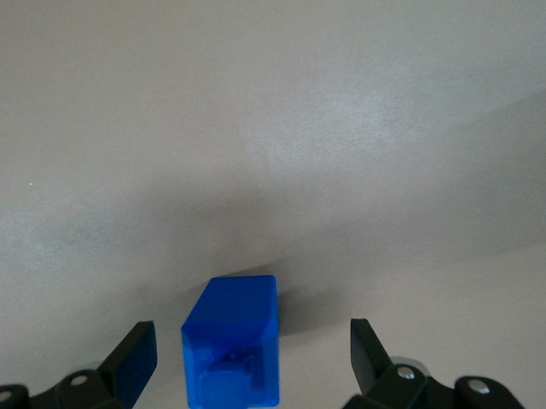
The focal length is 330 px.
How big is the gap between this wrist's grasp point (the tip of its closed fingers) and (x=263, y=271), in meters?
0.071

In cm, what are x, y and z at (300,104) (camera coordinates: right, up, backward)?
(1.6, 6.6, -21.3)

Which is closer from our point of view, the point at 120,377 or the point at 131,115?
the point at 120,377

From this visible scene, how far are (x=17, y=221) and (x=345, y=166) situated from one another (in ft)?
0.739

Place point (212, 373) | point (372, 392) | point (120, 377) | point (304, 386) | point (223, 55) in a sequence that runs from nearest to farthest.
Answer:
1. point (372, 392)
2. point (120, 377)
3. point (212, 373)
4. point (223, 55)
5. point (304, 386)

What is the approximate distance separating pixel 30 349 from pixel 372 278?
9.70 inches

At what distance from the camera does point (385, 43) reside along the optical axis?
209 mm

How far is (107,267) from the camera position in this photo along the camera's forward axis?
0.739 feet

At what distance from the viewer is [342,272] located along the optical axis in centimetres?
22.5

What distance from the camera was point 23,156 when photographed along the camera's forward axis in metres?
0.218

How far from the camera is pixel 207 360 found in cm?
15.8

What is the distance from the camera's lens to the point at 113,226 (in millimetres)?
222

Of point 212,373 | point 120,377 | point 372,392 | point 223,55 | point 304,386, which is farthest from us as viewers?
point 304,386

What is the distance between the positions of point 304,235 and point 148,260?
4.28 inches

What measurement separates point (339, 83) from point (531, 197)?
0.150 meters

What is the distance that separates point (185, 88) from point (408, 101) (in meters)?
0.145

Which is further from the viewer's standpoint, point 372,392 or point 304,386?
point 304,386

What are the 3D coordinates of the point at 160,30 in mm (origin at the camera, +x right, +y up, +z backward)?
(-74, 112, -209)

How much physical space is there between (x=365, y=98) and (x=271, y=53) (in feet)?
0.220

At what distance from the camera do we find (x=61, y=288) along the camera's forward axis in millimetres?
227

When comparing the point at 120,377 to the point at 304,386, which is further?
the point at 304,386

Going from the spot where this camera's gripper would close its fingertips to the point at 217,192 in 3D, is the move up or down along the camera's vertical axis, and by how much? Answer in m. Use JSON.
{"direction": "up", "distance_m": 0.062}

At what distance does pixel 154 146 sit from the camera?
21.7 centimetres

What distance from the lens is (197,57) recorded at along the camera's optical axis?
211 mm

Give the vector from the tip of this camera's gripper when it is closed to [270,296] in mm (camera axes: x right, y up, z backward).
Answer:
(6, 0, -36)

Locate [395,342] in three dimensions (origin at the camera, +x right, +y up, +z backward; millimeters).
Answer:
(83, -97, -230)

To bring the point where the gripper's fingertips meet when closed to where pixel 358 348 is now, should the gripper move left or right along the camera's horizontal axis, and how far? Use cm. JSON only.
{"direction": "right", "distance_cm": 4.0}
